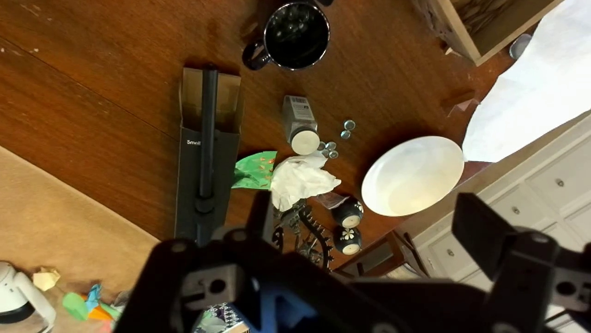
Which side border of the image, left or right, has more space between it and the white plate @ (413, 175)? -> left
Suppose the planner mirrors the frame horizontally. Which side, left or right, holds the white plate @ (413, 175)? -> left
